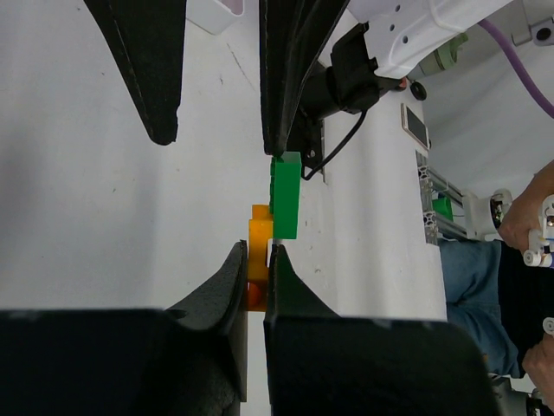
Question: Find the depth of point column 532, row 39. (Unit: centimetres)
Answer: ~67.1 cm.

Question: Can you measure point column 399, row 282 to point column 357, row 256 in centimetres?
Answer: ~15.5 cm.

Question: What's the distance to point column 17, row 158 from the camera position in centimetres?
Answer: ~24.0 cm.

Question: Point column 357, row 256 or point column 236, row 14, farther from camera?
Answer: Point column 357, row 256.

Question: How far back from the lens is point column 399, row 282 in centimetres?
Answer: ~66.0 cm.

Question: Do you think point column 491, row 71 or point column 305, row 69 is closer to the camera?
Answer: Point column 305, row 69.

